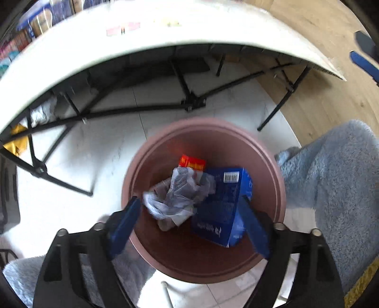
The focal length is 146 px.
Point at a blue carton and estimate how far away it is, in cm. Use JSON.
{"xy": [225, 203], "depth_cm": 26.7}
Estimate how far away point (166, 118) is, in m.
0.63
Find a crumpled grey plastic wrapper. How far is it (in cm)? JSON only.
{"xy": [180, 194], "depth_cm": 32.5}
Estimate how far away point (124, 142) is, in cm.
56.5
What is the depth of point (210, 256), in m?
0.22
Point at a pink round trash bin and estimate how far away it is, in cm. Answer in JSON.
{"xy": [272, 166], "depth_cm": 22.5}
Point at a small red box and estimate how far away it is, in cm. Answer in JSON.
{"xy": [193, 163], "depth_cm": 32.0}
